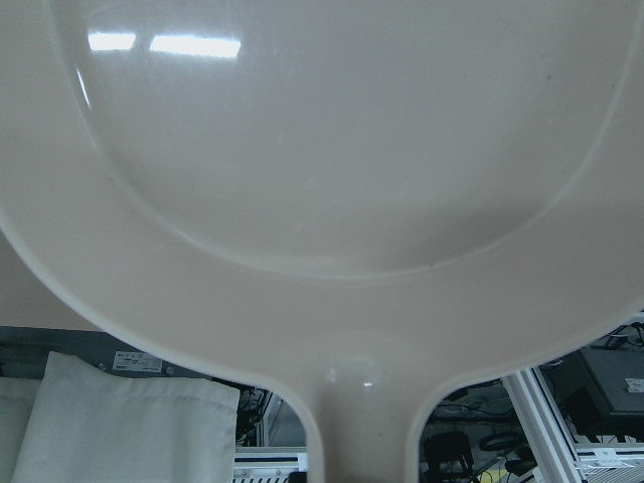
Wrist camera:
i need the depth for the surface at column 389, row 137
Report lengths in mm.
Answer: 180
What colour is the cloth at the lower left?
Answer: The cloth is off-white.
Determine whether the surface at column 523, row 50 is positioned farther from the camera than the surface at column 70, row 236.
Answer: Yes
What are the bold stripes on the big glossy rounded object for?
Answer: It has no stripes; it's plain.
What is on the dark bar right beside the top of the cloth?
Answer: A small pale label with printing is on the dark bar next to the cloth.
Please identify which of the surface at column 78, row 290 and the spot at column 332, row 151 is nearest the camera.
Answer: surface at column 78, row 290
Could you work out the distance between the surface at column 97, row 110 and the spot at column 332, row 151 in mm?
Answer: 87
